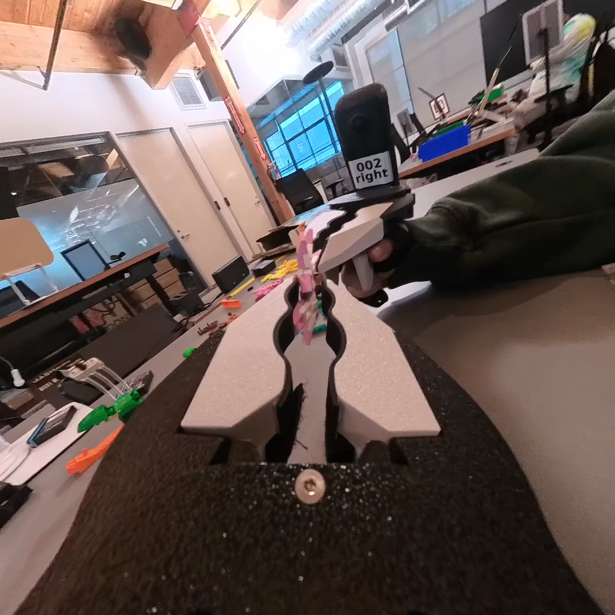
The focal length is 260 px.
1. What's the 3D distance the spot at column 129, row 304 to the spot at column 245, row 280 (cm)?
approx. 378.4 centimeters
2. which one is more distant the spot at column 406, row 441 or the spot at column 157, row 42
the spot at column 157, row 42
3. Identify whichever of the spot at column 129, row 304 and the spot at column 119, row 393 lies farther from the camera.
the spot at column 129, row 304
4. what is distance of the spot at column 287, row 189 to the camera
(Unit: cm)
approx. 278.0 centimeters
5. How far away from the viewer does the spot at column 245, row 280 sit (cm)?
approx. 70.2 centimeters
